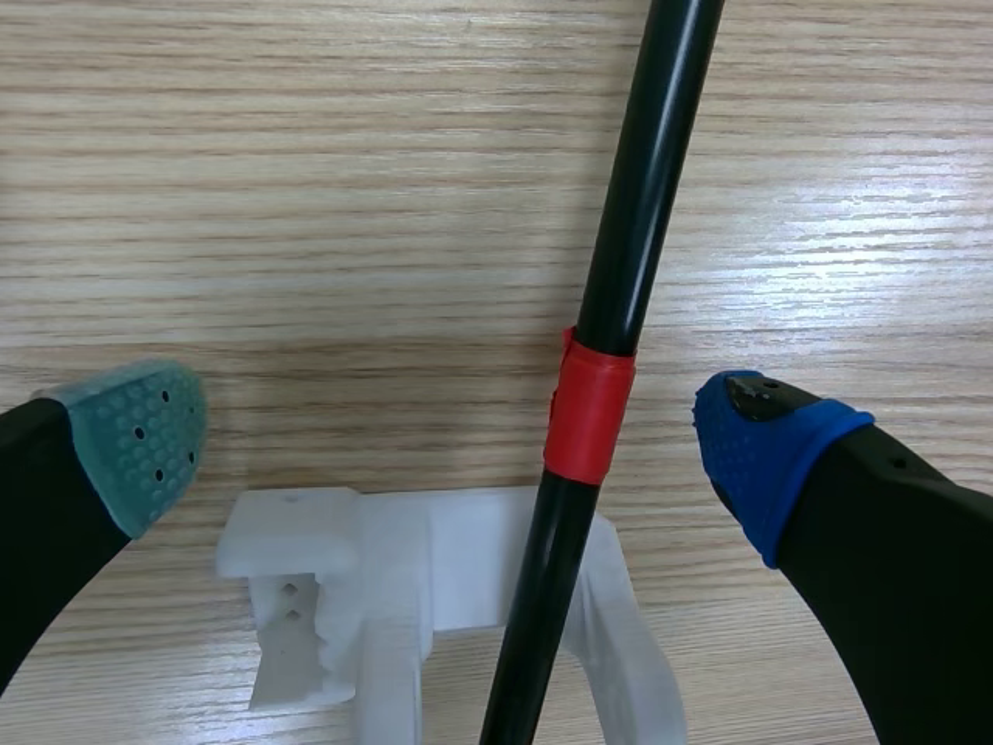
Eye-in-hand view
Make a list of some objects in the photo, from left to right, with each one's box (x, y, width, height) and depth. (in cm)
white plastic bracket: [217, 487, 469, 258]; 12.9 cm
black rod: [479, 0, 244, 745]; 8.5 cm

